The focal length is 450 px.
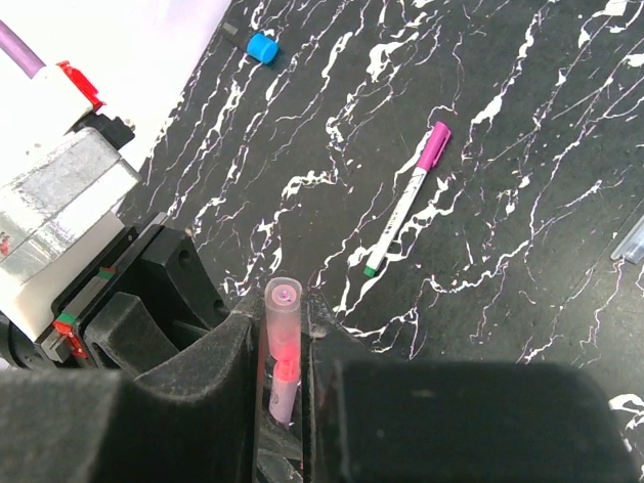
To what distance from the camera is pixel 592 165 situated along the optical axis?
31.7 cm

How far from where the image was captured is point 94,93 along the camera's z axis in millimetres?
153

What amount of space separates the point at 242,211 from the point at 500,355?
29.1cm

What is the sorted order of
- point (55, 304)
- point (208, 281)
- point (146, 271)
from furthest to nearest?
point (208, 281) → point (146, 271) → point (55, 304)

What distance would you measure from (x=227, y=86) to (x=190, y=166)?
0.107 m

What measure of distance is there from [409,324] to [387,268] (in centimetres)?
5.0

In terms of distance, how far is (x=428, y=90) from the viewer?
1.296ft

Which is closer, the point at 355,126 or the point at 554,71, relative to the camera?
the point at 554,71

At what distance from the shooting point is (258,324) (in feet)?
0.375

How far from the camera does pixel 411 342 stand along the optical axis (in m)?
0.355

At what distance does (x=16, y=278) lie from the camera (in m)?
0.137

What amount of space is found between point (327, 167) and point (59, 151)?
321 mm

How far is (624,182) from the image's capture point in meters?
0.305

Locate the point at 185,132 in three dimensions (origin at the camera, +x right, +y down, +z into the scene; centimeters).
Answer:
(-17.3, -13.8, 55.9)

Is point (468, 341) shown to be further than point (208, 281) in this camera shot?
Yes

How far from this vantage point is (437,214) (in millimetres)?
367

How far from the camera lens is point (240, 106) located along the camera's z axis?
1.693 ft

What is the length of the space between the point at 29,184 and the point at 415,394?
4.89 inches

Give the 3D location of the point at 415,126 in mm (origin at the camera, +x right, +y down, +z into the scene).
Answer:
(82, -101, 394)

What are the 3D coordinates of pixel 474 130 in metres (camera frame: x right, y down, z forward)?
(0.124, -0.090, 0.366)

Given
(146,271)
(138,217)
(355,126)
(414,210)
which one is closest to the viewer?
(146,271)

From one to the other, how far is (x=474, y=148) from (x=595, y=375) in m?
0.185

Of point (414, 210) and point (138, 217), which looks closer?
point (414, 210)
